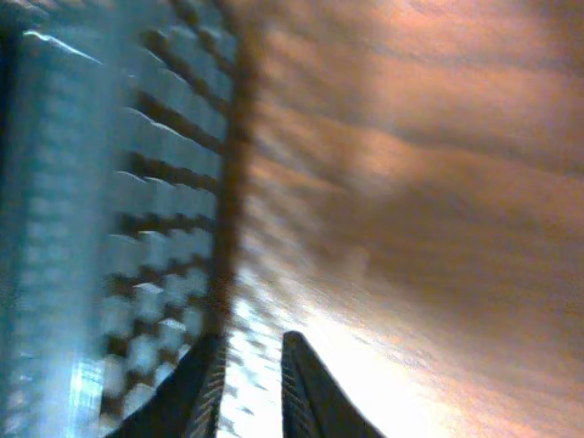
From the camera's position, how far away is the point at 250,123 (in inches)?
5.66

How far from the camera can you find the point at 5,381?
6.17 inches

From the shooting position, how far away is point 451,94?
0.131 meters

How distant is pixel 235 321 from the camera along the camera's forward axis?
0.144m

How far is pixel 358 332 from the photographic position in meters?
0.135

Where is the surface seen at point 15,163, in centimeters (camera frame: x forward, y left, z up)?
(15.4, 11.7, 2.3)

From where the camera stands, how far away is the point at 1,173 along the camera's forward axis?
0.152 metres

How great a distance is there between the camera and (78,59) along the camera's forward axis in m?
0.151

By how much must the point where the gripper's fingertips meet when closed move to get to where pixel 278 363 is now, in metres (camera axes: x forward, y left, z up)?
(0.046, -0.005, -0.017)

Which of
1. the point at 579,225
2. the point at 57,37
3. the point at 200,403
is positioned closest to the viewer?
the point at 200,403

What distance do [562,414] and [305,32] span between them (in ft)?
0.475

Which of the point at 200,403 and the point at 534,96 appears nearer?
the point at 200,403

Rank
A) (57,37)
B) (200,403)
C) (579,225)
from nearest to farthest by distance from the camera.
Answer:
(200,403)
(579,225)
(57,37)

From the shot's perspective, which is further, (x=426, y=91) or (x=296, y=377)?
(x=426, y=91)

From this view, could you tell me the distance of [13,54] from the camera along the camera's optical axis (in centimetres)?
14.9

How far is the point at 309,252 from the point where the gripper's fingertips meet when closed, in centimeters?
5.2

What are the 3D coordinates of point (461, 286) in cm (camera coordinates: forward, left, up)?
(12.9, -5.3, -2.1)

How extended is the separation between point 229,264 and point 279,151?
4.5cm

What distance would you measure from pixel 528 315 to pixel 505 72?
0.074 metres

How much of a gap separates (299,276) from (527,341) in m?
0.071

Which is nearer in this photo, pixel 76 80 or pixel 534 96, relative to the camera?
pixel 534 96

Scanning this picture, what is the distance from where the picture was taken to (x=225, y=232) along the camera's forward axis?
144 millimetres

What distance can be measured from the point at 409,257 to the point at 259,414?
0.077 m

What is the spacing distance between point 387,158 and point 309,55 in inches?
1.80

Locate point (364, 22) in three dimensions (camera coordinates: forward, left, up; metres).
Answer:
(0.137, -0.024, 0.067)

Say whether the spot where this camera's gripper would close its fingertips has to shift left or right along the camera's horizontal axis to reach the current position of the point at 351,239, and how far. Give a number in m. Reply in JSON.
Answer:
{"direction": "right", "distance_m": 0.030}

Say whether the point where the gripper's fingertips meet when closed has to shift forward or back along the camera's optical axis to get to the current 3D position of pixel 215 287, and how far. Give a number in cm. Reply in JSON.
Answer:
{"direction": "forward", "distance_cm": 4.9}
